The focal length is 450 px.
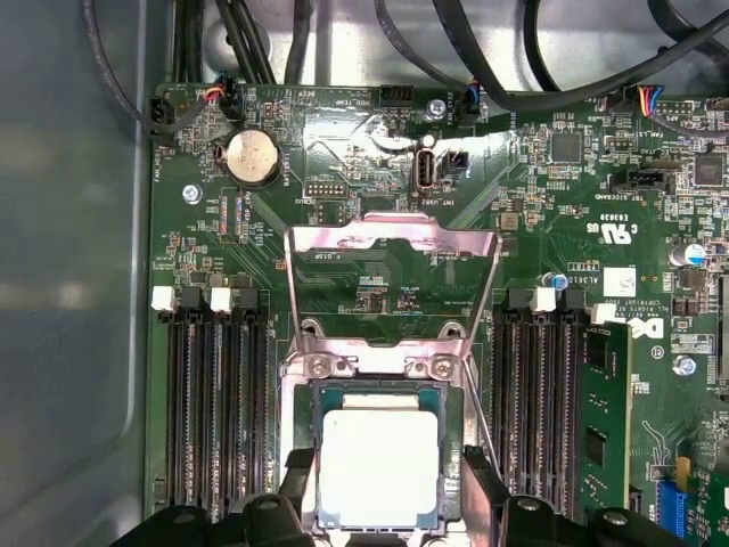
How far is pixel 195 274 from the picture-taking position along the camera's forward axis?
0.17 metres

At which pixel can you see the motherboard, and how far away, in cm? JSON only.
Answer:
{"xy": [343, 149], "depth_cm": 17.7}

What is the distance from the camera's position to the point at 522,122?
7.00 inches

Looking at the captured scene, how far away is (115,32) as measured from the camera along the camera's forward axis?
0.498 feet

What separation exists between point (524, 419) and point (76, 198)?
17.2 cm

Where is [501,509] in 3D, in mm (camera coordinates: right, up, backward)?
(33, -55, -107)

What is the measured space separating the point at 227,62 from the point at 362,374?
5.59 inches

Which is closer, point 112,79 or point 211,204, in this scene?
point 112,79

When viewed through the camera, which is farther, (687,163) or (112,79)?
(687,163)

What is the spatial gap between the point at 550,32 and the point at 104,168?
0.606ft

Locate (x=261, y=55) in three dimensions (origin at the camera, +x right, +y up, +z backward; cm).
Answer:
(-4.2, 9.3, -18.7)

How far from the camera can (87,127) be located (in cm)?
13.8

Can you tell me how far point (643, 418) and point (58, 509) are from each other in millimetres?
205

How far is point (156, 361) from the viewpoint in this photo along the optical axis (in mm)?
172

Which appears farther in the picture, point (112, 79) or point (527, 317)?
point (527, 317)

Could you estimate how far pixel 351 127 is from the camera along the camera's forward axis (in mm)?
177

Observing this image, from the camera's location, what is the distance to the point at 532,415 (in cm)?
17.3

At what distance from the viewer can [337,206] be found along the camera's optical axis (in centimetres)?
17.6
